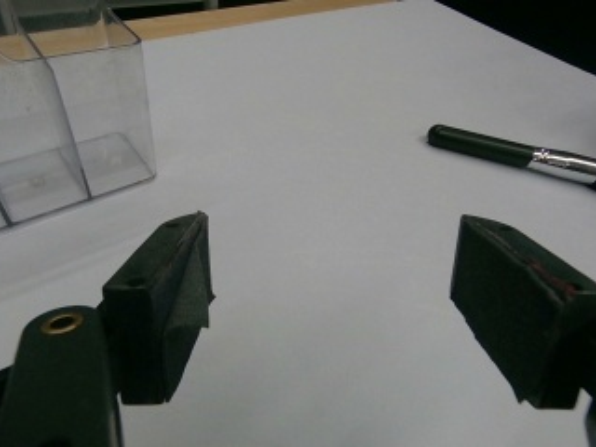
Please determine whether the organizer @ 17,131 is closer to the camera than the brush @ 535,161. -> Yes.
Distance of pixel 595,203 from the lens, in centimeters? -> 30.8
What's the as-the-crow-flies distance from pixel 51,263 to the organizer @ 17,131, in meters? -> 0.065
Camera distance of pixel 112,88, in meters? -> 0.196
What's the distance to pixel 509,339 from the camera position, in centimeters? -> 7.9
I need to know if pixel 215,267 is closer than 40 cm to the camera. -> Yes.
